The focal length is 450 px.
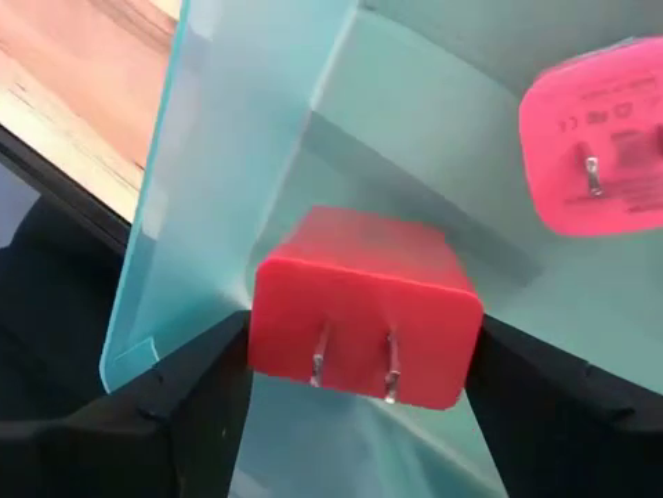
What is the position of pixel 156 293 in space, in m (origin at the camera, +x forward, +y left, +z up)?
(0.153, 0.060, -0.015)

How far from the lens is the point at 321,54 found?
14.1 cm

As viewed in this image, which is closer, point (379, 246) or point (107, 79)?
point (379, 246)

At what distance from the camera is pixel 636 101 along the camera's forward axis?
0.081 meters

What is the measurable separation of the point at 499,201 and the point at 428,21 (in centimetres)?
5.6

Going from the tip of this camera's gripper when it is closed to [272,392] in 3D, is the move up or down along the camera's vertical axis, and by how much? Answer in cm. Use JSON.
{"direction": "down", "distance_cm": 3.7}

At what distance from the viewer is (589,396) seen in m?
0.065

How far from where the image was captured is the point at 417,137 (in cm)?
14.1

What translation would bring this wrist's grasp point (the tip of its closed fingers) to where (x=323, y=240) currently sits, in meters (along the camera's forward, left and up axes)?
(0.001, 0.010, 0.020)

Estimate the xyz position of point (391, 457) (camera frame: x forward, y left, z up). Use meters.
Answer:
(0.177, -0.024, -0.082)

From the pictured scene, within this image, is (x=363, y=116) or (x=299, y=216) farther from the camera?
(x=299, y=216)

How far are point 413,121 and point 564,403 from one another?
0.095m

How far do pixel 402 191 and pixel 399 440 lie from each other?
103 millimetres

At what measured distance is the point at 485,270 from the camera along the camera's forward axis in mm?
149

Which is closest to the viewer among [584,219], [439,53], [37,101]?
[584,219]

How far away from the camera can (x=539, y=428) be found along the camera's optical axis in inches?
2.93

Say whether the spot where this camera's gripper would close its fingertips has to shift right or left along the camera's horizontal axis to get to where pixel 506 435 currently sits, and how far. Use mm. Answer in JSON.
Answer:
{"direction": "right", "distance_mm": 24}

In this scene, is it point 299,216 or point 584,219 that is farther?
point 299,216

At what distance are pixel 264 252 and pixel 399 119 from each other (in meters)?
0.077

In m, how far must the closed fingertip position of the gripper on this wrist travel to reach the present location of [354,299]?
0.022

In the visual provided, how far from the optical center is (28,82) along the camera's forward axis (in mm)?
201

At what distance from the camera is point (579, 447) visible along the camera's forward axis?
0.065 meters

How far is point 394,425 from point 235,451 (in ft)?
0.375

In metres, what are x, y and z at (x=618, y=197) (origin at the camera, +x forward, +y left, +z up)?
(0.088, -0.056, 0.010)

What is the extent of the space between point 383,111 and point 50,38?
0.149 m

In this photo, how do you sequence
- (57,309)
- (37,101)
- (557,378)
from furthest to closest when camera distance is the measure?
(57,309), (37,101), (557,378)

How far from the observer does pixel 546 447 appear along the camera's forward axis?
0.073m
